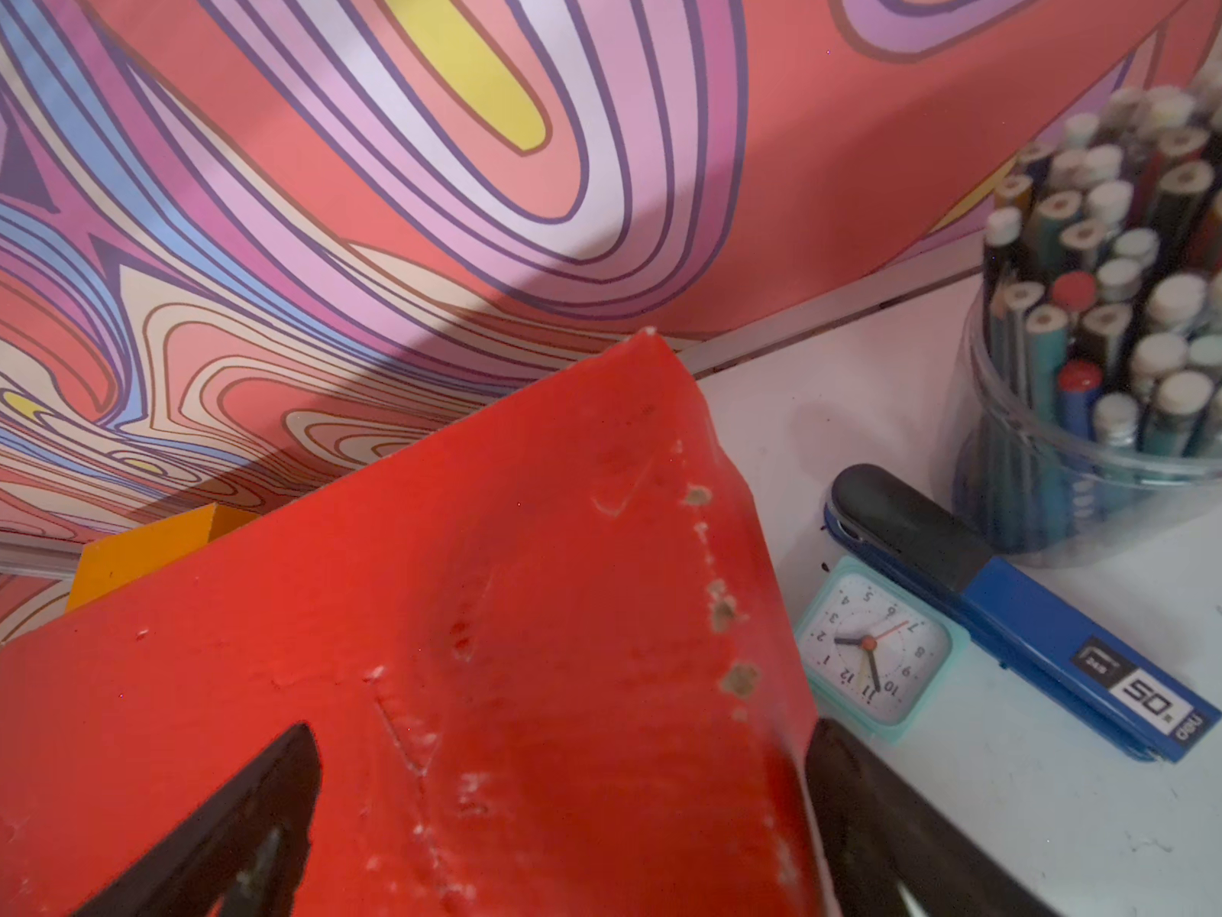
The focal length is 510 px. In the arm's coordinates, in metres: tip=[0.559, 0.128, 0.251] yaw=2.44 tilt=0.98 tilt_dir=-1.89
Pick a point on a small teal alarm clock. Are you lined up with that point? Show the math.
Small teal alarm clock: at (877, 644)
Where the gripper would land if lowered straight down: (602, 748)
Error right in the picture ~ 0.055 m
Error up in the picture ~ 0.033 m
Picture right, in the arm's axes = (cos(yaw), sin(yaw)) = (cos(2.44), sin(2.44)) = (-0.764, 0.645)
Picture up, in the arm's axes = (-sin(yaw), cos(yaw)) = (-0.645, -0.764)
Move = error right * picture right + error up * picture up = 0.055 * (-0.764, 0.645) + 0.033 * (-0.645, -0.764) = (-0.063, 0.010) m
New position = tip + move = (0.559, 0.128) + (-0.063, 0.010) = (0.496, 0.138) m
Distance to move = sqrt((-0.063)**2 + 0.010**2) = 0.064 m
Lined up (within 0.02 m)? 0.064 >= 0.02, so no
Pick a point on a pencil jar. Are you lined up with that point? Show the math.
Pencil jar: at (1061, 498)
Where the gripper would land if lowered straight down: (602, 748)
Error right in the picture ~ 0.116 m
Error up in the picture ~ 0.066 m
Picture right, in the arm's axes = (cos(yaw), sin(yaw)) = (cos(2.44), sin(2.44)) = (-0.764, 0.645)
Picture up, in the arm's axes = (-sin(yaw), cos(yaw)) = (-0.645, -0.764)
Move = error right * picture right + error up * picture up = 0.116 * (-0.764, 0.645) + 0.066 * (-0.645, -0.764) = (-0.131, 0.024) m
New position = tip + move = (0.559, 0.128) + (-0.131, 0.024) = (0.428, 0.152) m
Distance to move = sqrt((-0.131)**2 + 0.024**2) = 0.133 m
Lined up (within 0.02 m)? 0.133 >= 0.02, so no
